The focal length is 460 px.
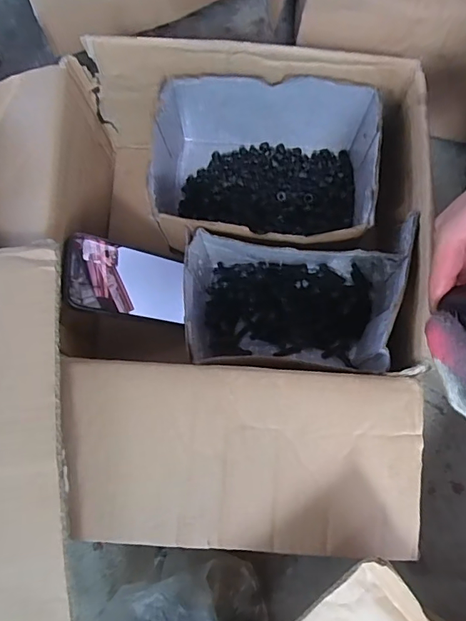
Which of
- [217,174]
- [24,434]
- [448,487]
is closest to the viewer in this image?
[24,434]

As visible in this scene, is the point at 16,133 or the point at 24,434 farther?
the point at 16,133

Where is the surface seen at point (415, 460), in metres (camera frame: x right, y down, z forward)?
(0.138, 0.116, 0.335)

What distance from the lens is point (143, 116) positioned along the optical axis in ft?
1.72

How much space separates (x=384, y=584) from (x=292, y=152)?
1.428ft

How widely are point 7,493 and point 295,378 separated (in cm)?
22.6

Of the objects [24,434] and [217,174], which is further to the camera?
[217,174]

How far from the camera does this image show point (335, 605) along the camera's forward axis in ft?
0.87

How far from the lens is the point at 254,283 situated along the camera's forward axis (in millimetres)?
498

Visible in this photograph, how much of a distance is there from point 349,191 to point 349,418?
0.27 metres

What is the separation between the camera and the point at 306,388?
0.34 m

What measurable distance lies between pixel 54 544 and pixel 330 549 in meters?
0.20

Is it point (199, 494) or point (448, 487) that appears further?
point (448, 487)

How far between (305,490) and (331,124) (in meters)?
0.38

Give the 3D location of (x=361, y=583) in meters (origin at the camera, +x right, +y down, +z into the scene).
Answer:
(0.080, 0.172, 0.269)

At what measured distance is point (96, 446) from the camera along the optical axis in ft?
1.11

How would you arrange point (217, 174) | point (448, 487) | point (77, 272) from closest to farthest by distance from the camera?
point (77, 272) → point (448, 487) → point (217, 174)

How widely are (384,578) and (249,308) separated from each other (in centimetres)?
29.3

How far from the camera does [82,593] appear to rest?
421 millimetres

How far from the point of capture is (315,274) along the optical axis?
1.614 ft

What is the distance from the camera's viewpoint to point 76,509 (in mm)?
326

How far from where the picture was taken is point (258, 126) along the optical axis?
1.691ft

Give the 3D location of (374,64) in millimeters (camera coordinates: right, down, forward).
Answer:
(129, -221, 444)
